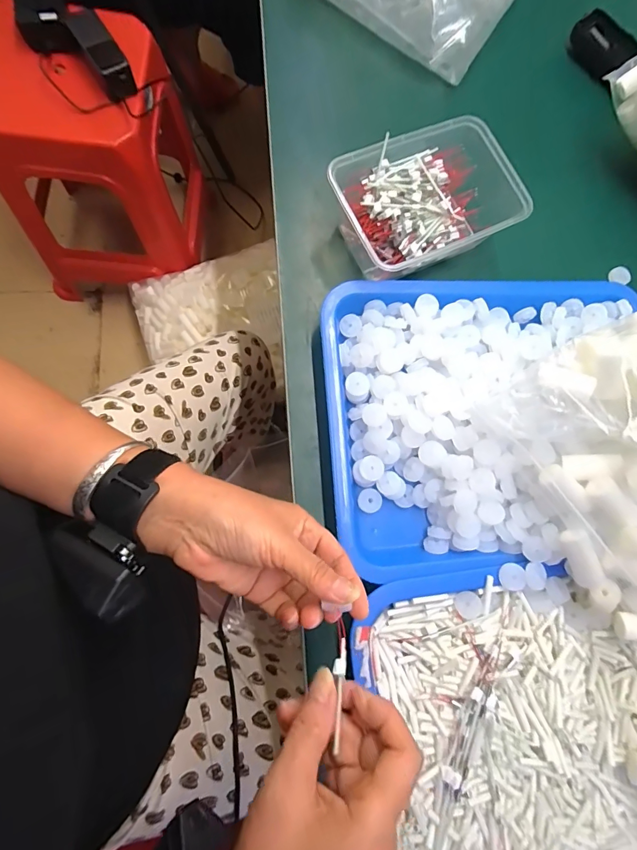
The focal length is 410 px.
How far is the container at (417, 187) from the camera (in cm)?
38.8
